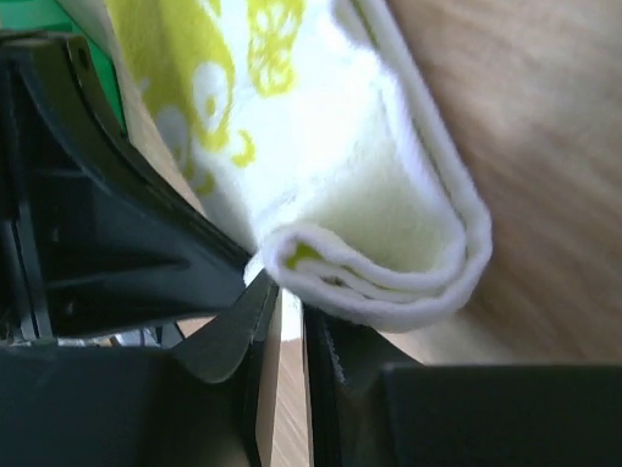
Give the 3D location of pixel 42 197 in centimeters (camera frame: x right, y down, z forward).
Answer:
(-8.6, -1.2, 15.0)

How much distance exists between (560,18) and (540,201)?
32 millimetres

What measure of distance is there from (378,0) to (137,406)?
0.096m

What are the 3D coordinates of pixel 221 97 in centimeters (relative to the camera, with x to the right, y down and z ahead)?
(-2.8, -4.3, 15.0)

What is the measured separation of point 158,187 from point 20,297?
0.194ft

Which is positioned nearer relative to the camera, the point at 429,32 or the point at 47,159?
the point at 429,32

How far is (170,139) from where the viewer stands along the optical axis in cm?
18.7

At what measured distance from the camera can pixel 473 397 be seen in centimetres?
3.3

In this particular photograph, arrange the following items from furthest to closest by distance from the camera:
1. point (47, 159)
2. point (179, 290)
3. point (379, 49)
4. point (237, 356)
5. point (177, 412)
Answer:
point (179, 290), point (47, 159), point (379, 49), point (237, 356), point (177, 412)

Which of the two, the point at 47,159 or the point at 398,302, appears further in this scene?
the point at 47,159

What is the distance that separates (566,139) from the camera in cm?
8.2

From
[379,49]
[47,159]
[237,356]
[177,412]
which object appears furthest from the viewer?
[47,159]

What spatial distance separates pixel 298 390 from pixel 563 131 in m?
0.187

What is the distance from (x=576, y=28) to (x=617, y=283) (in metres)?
0.043

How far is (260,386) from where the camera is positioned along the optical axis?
90 millimetres

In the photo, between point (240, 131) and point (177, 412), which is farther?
point (240, 131)

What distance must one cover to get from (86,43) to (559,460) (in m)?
0.191

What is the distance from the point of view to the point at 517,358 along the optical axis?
0.110 meters

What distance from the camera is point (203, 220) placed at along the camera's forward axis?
180 millimetres

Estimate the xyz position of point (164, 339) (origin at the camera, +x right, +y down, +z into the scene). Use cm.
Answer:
(-14.3, 10.2, 46.3)

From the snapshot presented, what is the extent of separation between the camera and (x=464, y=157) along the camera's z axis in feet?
0.333

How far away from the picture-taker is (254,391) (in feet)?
0.262

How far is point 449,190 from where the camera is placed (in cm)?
10.2
